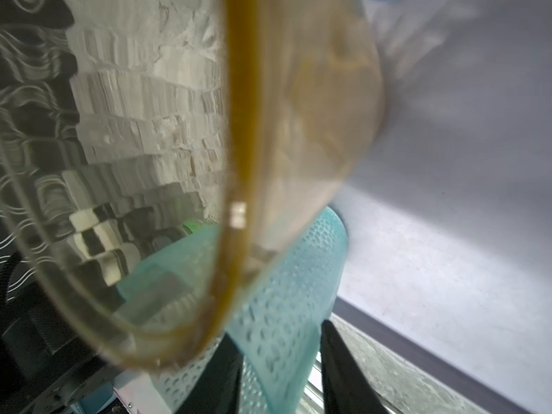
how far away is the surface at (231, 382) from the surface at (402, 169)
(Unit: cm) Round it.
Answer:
13cm
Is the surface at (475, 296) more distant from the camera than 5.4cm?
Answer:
yep
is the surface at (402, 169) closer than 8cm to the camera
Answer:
nope
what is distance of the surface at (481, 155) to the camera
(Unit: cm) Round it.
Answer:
11cm
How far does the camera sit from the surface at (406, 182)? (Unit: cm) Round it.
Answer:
13cm
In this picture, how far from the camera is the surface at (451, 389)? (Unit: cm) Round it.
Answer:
15cm
